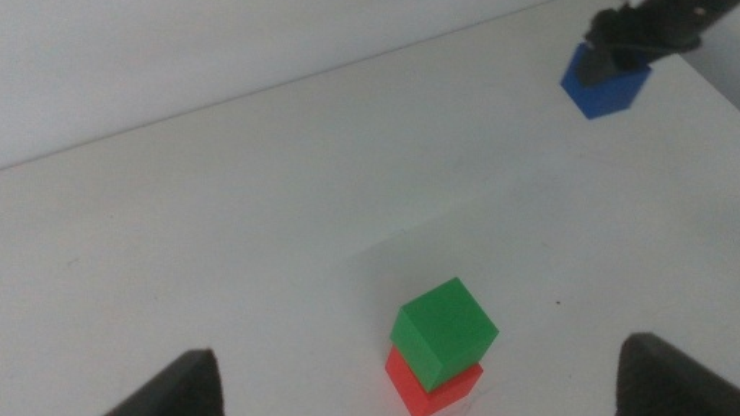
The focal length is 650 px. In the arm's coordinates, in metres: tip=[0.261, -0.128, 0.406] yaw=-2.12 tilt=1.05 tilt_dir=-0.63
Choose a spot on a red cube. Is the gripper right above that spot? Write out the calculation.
Red cube: pixel (433, 386)
Going straight down, the gripper lands: below the image
Gap right in the image ≈ 0.054 m
Gap up in the image ≈ 0.141 m
Image right, in the arm's axes = (cos(yaw), sin(yaw)) = (cos(-2.12), sin(-2.12)) = (-0.522, -0.853)
Image up, in the arm's axes = (-sin(yaw), cos(yaw)) = (0.853, -0.522)
Move = gap right · image right + gap up · image up = 0.054 · (-0.522, -0.853) + 0.141 · (0.853, -0.522) = (0.092, -0.120) m
Target = tip + move = (0.261, -0.128) + (0.092, -0.120) = (0.353, -0.248) m
Distance to move = √(0.092² + (-0.120)²) = 0.151 m
Lined up (within 0.02 m)? 0.151 ≥ 0.02, so no
